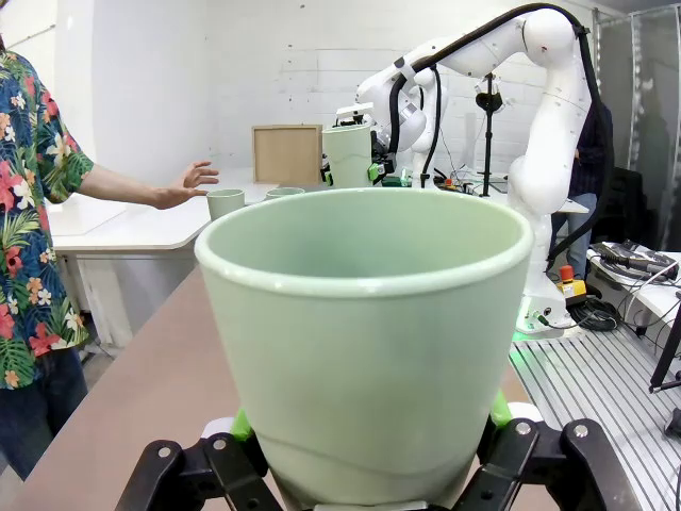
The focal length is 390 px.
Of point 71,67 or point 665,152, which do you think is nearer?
point 71,67

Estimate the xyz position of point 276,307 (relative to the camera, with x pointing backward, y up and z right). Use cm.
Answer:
(-6.6, -0.8, -1.2)

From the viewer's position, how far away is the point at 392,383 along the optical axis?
0.228 ft

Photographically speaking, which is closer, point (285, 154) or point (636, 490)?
point (636, 490)

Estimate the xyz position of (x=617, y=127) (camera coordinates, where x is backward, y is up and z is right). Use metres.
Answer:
(-2.796, 1.266, 2.568)

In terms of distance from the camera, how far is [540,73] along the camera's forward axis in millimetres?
2965

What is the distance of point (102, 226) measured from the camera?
1254 mm

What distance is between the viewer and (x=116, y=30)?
1.567 metres

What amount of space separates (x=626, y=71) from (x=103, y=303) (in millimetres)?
4451

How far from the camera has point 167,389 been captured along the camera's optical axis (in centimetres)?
46.9

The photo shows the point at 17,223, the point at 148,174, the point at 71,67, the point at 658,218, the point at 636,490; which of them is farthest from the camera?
the point at 658,218

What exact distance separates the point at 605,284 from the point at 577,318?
197mm

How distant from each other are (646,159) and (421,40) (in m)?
2.323

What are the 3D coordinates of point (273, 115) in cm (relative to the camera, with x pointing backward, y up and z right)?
(-344.7, 139.8, -65.6)

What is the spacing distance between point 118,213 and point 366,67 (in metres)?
2.760

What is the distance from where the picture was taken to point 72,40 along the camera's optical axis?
4.475 ft

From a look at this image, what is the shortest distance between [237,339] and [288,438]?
27mm

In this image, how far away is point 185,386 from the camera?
477 millimetres

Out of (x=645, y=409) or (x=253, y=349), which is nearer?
(x=253, y=349)

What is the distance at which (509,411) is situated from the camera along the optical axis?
0.104 m

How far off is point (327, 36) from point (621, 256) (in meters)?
3.217

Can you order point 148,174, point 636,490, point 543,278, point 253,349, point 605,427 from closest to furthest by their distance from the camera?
point 253,349, point 636,490, point 605,427, point 543,278, point 148,174

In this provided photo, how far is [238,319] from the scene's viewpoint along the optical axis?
7.3 centimetres
